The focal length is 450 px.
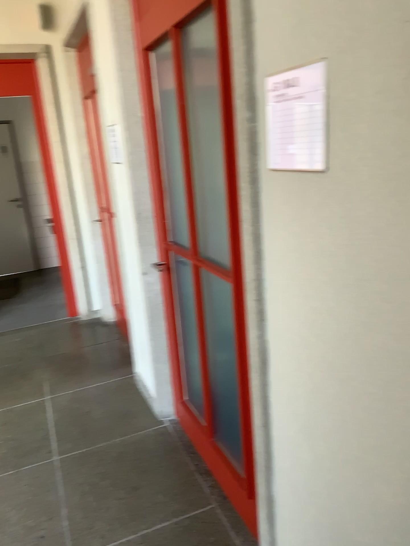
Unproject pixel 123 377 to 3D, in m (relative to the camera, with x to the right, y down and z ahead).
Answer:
(-0.57, 0.79, 3.23)

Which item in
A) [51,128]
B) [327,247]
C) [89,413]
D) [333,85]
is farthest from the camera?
[51,128]

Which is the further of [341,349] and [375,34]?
[341,349]

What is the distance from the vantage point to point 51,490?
7.18ft

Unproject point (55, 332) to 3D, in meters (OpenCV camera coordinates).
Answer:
(-1.35, 0.60, 4.12)

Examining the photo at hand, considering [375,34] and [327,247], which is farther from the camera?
[327,247]

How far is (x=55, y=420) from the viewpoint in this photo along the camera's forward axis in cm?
276

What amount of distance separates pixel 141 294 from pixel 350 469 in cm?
181

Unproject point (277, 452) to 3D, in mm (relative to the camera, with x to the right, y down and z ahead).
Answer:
(227, 572, 1395)

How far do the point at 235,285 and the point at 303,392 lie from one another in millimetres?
556

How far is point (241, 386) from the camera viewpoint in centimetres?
171

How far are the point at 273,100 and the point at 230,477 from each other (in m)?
1.65

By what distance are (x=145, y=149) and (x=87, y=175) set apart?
6.49 ft

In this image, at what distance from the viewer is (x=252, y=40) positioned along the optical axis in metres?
1.07

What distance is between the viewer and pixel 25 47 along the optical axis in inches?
147

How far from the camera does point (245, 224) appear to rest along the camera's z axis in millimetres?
1351

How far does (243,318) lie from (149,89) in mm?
1201

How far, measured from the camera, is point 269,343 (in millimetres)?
1323

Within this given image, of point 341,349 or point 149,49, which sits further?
point 149,49

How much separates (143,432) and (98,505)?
1.76ft

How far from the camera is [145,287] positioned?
2580mm

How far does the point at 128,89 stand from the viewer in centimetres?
239

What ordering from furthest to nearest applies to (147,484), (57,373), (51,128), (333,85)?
(51,128)
(57,373)
(147,484)
(333,85)
